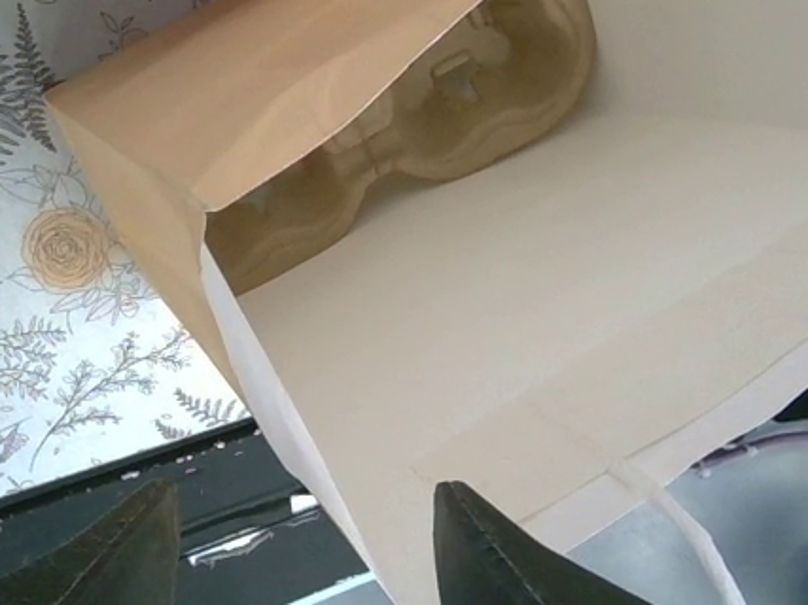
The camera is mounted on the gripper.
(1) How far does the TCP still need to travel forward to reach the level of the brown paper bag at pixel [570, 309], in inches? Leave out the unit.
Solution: 3.9
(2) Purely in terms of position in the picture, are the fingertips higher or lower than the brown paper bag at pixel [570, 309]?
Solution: lower
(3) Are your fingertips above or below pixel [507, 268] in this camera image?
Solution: below
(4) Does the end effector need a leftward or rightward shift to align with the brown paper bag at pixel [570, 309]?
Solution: right
